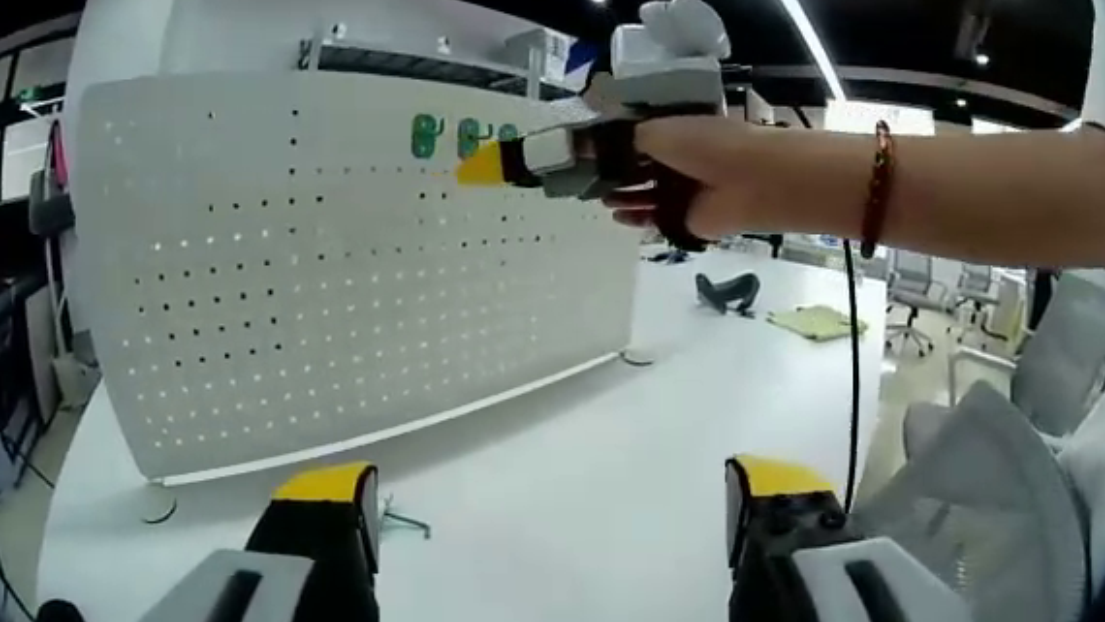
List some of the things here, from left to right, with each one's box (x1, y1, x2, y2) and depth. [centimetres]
1. white pegboard: [76, 72, 638, 479]; 30.2 cm
2. green pegboard hook: [411, 112, 446, 159]; 37.3 cm
3. green pegboard hook: [458, 118, 494, 159]; 40.7 cm
4. yellow-green cloth: [768, 304, 867, 341]; 81.4 cm
5. beaded bracelet: [861, 120, 896, 260]; 14.2 cm

